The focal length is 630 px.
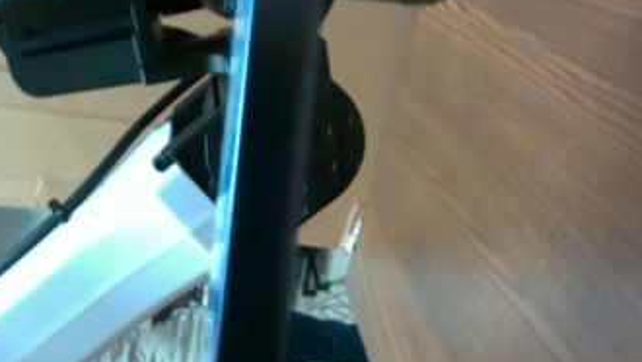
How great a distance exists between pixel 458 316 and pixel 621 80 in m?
0.237

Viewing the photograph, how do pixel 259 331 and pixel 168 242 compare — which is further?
pixel 168 242

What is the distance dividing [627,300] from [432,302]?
237mm

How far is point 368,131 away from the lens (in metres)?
0.846

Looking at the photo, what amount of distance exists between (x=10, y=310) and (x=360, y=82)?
2.009ft

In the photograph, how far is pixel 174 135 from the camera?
25.2cm

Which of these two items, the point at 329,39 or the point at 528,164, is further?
the point at 329,39

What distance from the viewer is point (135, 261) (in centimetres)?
25.2

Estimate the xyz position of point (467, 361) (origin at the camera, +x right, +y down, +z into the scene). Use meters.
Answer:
(0.118, 0.149, 0.546)

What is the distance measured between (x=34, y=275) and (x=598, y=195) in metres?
0.343

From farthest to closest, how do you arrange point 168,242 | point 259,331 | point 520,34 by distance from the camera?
point 520,34 > point 168,242 > point 259,331

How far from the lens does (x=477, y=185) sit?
57.1cm

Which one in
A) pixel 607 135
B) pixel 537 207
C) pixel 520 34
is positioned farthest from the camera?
pixel 520 34

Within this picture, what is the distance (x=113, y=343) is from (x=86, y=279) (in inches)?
1.39

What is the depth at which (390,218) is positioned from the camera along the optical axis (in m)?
0.745

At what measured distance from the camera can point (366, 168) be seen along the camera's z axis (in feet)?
2.781

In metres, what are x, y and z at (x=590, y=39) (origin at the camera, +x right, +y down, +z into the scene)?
(0.175, -0.093, 0.461)

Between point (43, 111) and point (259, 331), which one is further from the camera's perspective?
point (43, 111)

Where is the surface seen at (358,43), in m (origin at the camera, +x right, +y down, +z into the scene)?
(0.041, -0.164, 0.787)

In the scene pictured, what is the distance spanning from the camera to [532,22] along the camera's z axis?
53.3 cm

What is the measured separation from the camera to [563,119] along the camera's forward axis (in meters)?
0.476

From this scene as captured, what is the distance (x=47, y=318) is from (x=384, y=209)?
0.549 metres

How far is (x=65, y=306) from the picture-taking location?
9.99 inches
